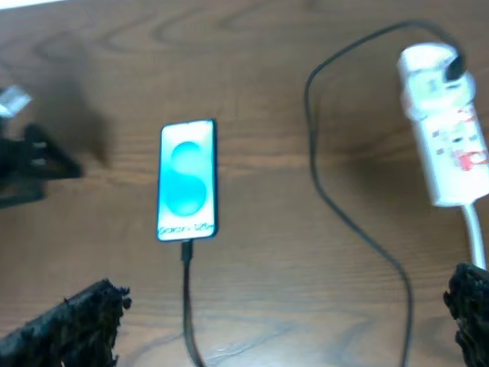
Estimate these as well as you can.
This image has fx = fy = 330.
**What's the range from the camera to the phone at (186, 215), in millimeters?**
roughly 400 millimeters

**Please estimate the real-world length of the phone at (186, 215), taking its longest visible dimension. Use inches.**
roughly 6.2 inches

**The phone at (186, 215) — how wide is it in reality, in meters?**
roughly 0.073 meters

